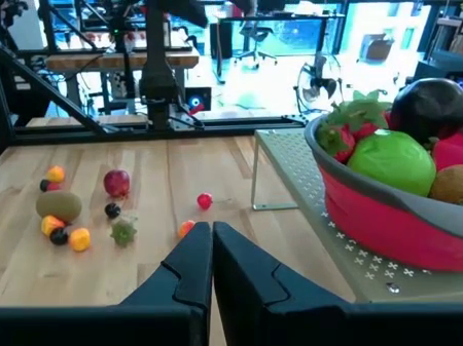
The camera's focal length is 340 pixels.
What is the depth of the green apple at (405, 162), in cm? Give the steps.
Real span ≈ 6.3 cm
Opposite edges: (357, 143), (435, 175)
Span in pixels = √((435 - 357)² + (175 - 143)²) = 84 px
Distance = focal length · real span / span in pixels = 340 · 6.3 / 84 = 25.5 cm
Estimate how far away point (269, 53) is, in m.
3.525
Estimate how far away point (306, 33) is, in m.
3.476
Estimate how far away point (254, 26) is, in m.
3.443
